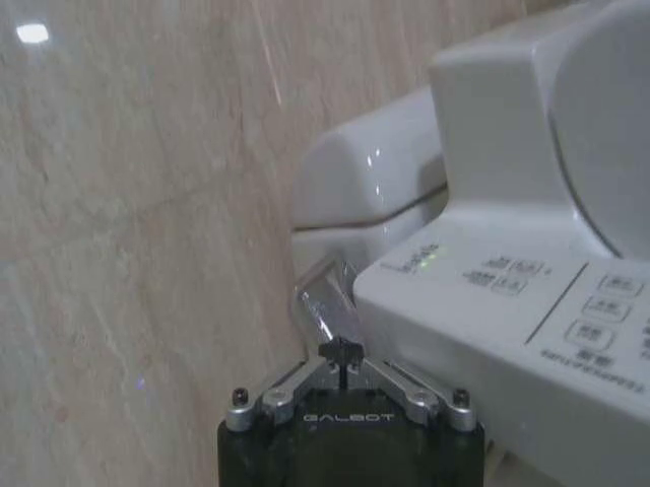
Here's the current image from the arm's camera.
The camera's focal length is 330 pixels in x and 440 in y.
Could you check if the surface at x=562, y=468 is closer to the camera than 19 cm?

yep

